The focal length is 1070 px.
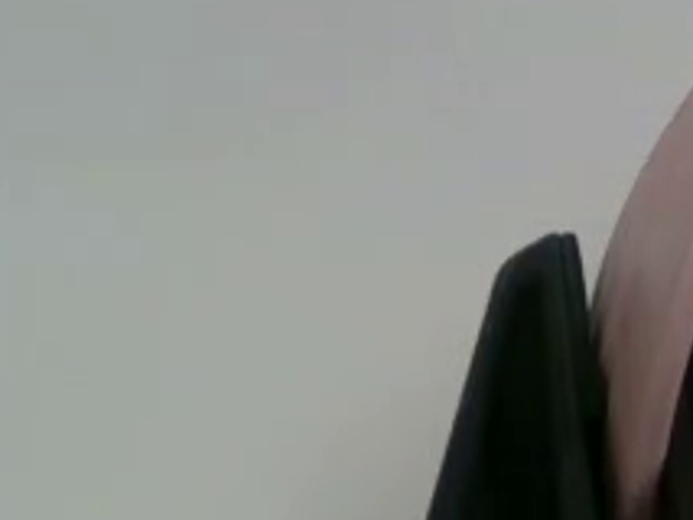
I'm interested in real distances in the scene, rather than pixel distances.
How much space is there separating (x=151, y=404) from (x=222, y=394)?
0.071 feet

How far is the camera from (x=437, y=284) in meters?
0.377

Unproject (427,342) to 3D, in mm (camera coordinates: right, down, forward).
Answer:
(28, 28, 361)

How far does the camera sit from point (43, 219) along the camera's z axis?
1.303 feet

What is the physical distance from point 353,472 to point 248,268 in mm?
90

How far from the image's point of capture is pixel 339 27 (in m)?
0.474

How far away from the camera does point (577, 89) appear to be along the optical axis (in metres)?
0.450

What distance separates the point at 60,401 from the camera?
0.346 metres

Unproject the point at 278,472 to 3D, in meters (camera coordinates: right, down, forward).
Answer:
(-0.020, 0.065, 0.328)

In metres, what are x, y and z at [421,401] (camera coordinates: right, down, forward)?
(0.025, 0.046, 0.344)

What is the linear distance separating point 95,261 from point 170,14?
0.457 feet

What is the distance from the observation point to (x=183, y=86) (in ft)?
1.461

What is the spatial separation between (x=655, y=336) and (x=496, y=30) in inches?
16.10

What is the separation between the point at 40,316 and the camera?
0.367 m

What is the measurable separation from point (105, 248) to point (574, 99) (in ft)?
0.647

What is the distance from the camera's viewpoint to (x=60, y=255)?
38.6 cm

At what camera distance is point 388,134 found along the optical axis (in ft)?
1.407

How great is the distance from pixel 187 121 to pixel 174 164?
2.5 centimetres
